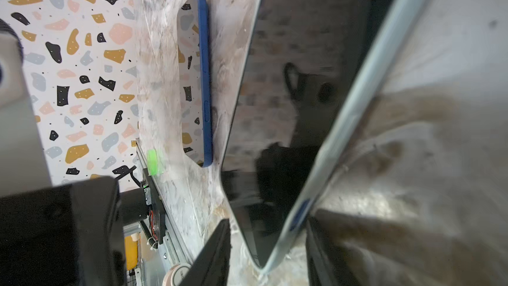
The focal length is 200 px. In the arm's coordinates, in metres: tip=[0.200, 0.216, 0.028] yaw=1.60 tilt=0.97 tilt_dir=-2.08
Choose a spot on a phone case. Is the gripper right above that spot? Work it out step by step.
Phone case: at (193, 13)
Spot straight below the gripper: (278, 225)
Error right in the picture ≈ -0.108 m
Error up in the picture ≈ 0.133 m
Picture right, in the arm's axes = (cos(yaw), sin(yaw)) = (cos(1.60), sin(1.60)) = (-0.029, 1.000)
Picture up, in the arm's axes = (-sin(yaw), cos(yaw)) = (-1.000, -0.029)
Move = error right × picture right + error up × picture up = -0.108 × (-0.029, 1.000) + 0.133 × (-1.000, -0.029) = (-0.130, -0.112) m
New position = tip + move = (0.200, 0.216) + (-0.130, -0.112) = (0.070, 0.104) m
Distance to move = √((-0.130)² + (-0.112)²) = 0.172 m
Lined up (within 0.02 m)? 0.172 ≥ 0.02, so no
